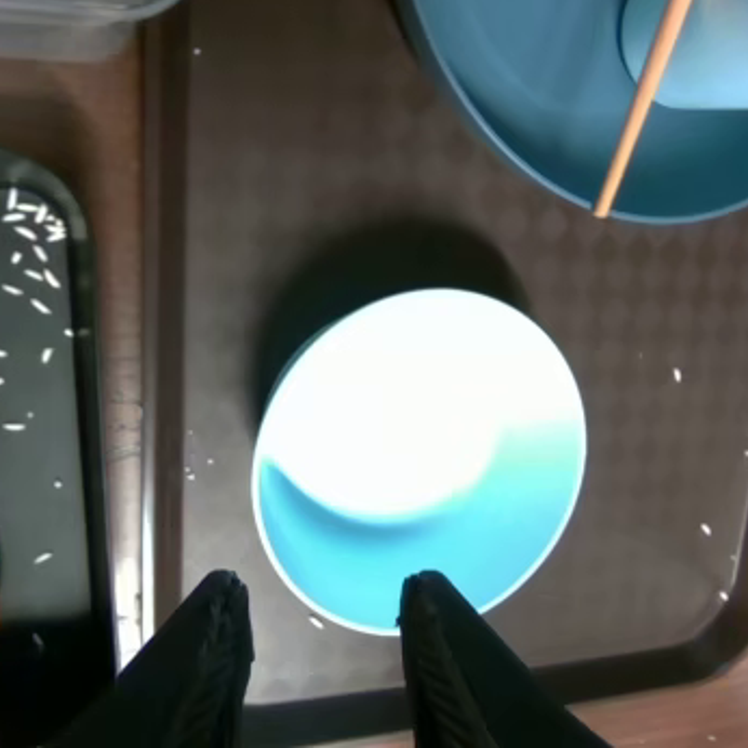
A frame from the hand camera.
Along the approach vector, what's the offset from the TCP to the pale blue-white bowl at pixel <422, 442>? -> 16.5 centimeters.
How much left-right adjustment before the fingers are lined up with the pale blue-white bowl at pixel <422, 442>? -> Right by 4.1 centimeters.
